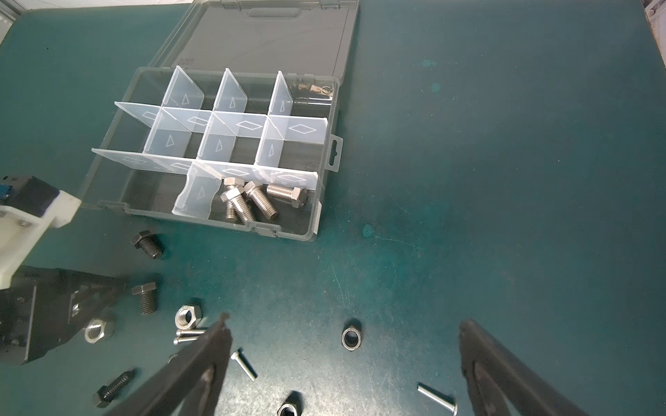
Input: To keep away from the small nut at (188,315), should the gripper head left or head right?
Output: Right
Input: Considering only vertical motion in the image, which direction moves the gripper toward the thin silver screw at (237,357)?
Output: Down
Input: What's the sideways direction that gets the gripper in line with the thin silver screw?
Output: Left
